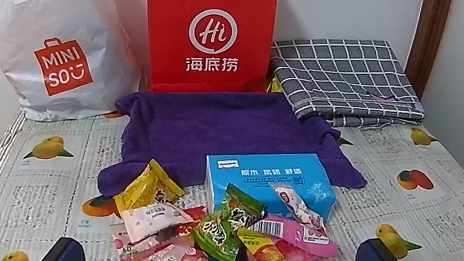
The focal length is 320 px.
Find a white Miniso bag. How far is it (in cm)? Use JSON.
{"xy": [61, 44], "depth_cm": 47.2}
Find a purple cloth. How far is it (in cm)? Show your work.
Location: (178, 130)
Edge pixels: (122, 143), (337, 137)
Size in the image = √((337 − 122)² + (143 − 137)²) = 215 px
Real size ≈ 34.8 cm
Depth = focal length × real size / size in the image = 320 × 34.8 / 215 = 51.8 cm
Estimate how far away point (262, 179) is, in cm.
39.2
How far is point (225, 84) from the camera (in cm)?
61.6
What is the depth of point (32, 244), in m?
0.35
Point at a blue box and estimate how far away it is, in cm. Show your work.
Location: (251, 173)
Edge pixels: (206, 179), (331, 187)
Size in the image = √((331 − 206)² + (187 − 179)²) = 125 px
Real size ≈ 15.7 cm
Depth = focal length × real size / size in the image = 320 × 15.7 / 125 = 40.2 cm
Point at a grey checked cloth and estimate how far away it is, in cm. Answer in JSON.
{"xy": [354, 83], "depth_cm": 66.1}
